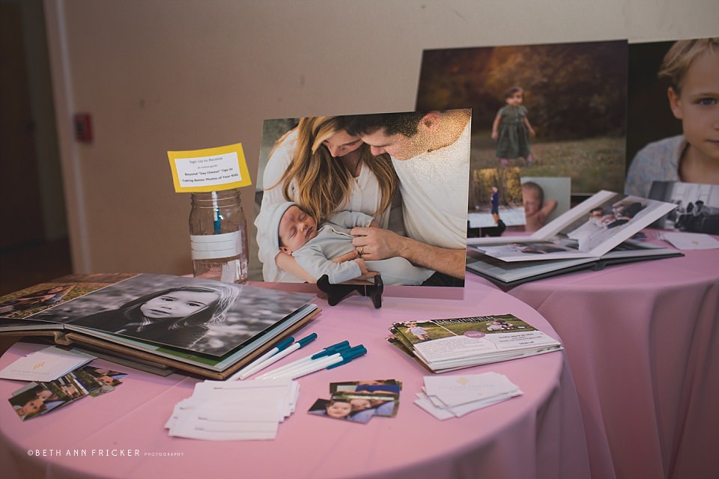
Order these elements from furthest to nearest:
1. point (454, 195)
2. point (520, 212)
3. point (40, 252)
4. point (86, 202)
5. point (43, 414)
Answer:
1. point (40, 252)
2. point (86, 202)
3. point (520, 212)
4. point (454, 195)
5. point (43, 414)

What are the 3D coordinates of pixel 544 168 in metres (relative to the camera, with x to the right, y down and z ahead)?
(0.60, -0.23, 1.77)

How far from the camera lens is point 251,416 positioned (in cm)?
64

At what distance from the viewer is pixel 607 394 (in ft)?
3.72

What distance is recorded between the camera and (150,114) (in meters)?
2.28

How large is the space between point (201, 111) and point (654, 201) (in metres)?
1.66

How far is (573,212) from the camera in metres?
1.51

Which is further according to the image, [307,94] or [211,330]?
[307,94]

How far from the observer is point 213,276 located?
115 centimetres

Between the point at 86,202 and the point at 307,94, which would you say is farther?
the point at 86,202

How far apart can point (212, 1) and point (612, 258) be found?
67.1 inches

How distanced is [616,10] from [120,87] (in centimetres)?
192

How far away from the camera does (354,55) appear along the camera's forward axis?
1.96 m

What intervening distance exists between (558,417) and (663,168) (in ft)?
4.22

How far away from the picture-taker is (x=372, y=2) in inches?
75.0

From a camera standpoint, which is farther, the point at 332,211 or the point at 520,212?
the point at 520,212

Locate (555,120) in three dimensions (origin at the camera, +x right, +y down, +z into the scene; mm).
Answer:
(634, -387, 1757)

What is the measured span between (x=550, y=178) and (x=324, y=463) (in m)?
1.33

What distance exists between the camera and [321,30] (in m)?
1.98

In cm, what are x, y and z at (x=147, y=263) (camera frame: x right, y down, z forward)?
(-95, 11, 244)

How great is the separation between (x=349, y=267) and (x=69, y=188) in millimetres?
2009

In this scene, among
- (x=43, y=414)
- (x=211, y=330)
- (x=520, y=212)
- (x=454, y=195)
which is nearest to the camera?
(x=43, y=414)

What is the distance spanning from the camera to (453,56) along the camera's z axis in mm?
1843
